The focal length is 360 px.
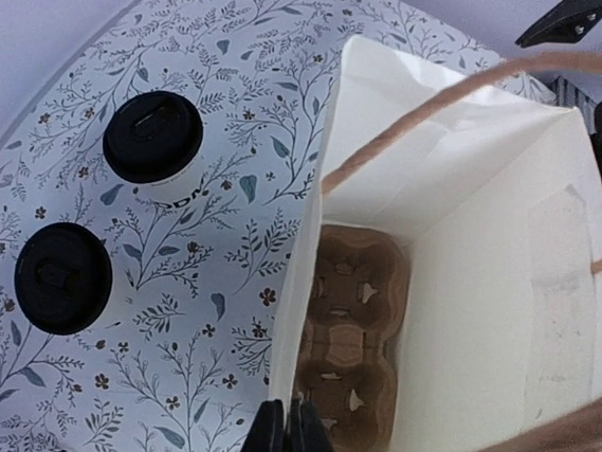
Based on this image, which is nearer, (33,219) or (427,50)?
(33,219)

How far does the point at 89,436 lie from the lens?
28.6 centimetres

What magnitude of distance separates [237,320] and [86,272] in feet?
0.53

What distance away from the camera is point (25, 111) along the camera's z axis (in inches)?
15.65

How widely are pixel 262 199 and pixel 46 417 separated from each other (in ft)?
1.14

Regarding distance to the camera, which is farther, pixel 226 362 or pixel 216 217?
pixel 216 217

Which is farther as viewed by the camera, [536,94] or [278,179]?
[536,94]

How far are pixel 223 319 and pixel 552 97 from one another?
64.1 centimetres

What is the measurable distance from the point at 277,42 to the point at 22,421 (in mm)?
586

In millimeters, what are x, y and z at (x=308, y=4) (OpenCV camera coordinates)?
(15, -354, 505)

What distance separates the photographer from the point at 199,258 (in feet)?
1.18

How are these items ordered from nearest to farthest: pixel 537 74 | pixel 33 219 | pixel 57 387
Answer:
pixel 57 387
pixel 33 219
pixel 537 74

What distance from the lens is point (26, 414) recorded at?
11.04 inches

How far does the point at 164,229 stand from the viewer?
0.37 metres

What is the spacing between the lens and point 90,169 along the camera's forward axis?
0.38 metres

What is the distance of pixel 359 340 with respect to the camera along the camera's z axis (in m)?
0.30

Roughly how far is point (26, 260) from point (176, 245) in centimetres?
16.3

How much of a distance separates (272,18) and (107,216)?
37.1cm

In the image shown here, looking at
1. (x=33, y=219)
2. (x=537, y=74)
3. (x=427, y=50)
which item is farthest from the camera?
(x=537, y=74)

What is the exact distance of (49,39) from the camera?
38.8 cm

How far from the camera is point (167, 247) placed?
0.36 m

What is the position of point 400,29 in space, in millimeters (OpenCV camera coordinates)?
(162, -315, 507)

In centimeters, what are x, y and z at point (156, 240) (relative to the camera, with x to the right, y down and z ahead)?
(-15.4, 1.5, 36.2)
